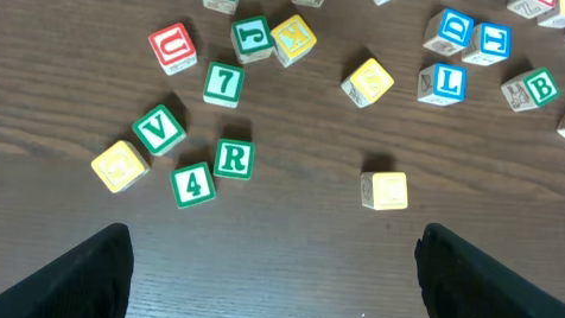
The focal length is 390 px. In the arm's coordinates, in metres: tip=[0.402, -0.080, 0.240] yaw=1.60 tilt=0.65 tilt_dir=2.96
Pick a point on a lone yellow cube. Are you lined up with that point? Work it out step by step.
Lone yellow cube: pixel (382, 190)
Spot straight below the gripper: (227, 197)
Gap right in the picture ≈ 0.128 m
Gap up in the picture ≈ 0.006 m
Picture right, in the arm's axes = (cos(yaw), sin(yaw)) = (cos(1.60), sin(1.60)) = (-0.029, 1.000)
Picture up, in the arm's axes = (-sin(yaw), cos(yaw)) = (-1.000, -0.029)
Move = gap right × picture right + gap up × picture up = 0.128 × (-0.029, 1.000) + 0.006 × (-1.000, -0.029) = (-0.010, 0.128) m
Target = tip + move = (0.402, -0.080) + (-0.010, 0.128) = (0.392, 0.048) m
Length of the move = √((-0.010)² + 0.128²) = 0.128 m
Lined up (within 0.02 m)? 0.128 ≥ 0.02, so no
